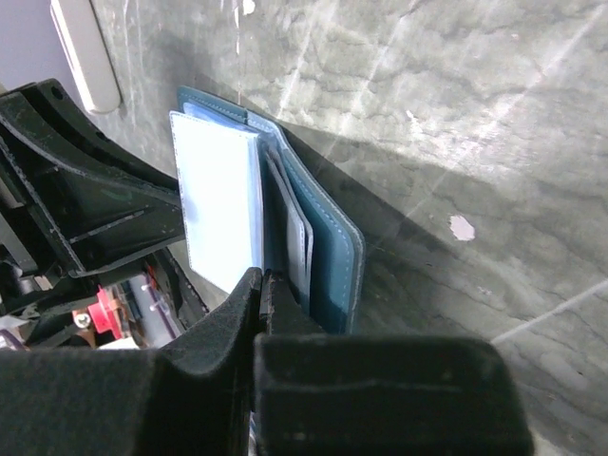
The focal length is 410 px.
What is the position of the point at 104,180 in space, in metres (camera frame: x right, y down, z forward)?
(-0.103, -0.024, 0.207)

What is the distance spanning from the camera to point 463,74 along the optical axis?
0.09 metres

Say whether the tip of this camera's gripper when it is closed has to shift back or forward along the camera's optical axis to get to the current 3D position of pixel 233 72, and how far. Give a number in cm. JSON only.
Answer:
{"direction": "forward", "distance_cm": 3.0}

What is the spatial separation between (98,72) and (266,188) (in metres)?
0.27

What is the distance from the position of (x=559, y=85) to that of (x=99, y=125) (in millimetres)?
544

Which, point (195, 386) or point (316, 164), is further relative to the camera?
point (316, 164)

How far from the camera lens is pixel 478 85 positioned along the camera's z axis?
9.1 centimetres

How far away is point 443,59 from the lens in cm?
9.6

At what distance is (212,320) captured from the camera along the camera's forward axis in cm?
9.6

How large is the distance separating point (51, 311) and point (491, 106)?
1.453 feet

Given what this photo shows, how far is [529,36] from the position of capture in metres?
0.08

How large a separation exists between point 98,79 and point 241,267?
263 mm

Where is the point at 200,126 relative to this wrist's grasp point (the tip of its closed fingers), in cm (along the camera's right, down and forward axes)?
(-3.3, -6.3, 3.2)

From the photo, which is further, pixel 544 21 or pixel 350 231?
pixel 350 231

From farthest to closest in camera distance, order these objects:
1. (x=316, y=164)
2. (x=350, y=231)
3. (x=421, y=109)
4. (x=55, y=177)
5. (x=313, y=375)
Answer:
(x=55, y=177), (x=316, y=164), (x=350, y=231), (x=421, y=109), (x=313, y=375)

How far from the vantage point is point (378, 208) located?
0.13 metres

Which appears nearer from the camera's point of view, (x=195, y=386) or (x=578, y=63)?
(x=195, y=386)

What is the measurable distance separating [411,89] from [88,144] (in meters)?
0.19

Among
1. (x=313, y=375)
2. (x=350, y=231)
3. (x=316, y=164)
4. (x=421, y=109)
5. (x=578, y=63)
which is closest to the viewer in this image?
(x=313, y=375)

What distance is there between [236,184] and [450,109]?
0.332 feet

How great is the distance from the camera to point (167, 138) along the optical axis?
11.49 inches

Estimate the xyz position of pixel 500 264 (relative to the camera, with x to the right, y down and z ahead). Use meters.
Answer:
(0.047, 0.009, 0.102)

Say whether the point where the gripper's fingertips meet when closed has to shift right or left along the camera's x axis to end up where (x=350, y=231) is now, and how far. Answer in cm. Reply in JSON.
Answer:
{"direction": "right", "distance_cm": 2.8}

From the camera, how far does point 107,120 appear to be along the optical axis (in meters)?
0.45

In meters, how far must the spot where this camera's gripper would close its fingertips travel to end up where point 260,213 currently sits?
0.03

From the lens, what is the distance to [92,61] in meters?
0.35

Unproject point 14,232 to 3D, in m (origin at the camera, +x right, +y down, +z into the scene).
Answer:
(-0.149, 0.002, 0.203)
